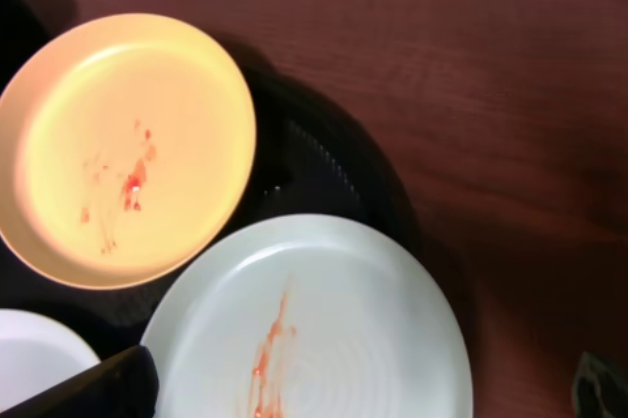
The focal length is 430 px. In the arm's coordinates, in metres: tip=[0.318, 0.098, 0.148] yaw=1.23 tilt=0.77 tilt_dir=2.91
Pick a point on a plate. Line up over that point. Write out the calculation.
Plate: pixel (336, 299)
Where the gripper would land: (388, 383)
Error right in the image ~ -0.029 m
Error up in the image ~ 0.045 m
Image right, in the arm's axes = (cos(yaw), sin(yaw)) = (cos(1.23), sin(1.23)) = (0.334, 0.942)
Image up, in the arm's axes = (-sin(yaw), cos(yaw)) = (-0.942, 0.334)
Move = error right * image right + error up * image up = -0.029 * (0.334, 0.942) + 0.045 * (-0.942, 0.334) = (-0.052, -0.012) m
Goal = tip + move = (0.318, 0.098) + (-0.052, -0.012) = (0.266, 0.086) m
Distance to move = sqrt((-0.052)**2 + (-0.012)**2) = 0.053 m
Lined up already (within 0.02 m)? 0.053 >= 0.02, so no
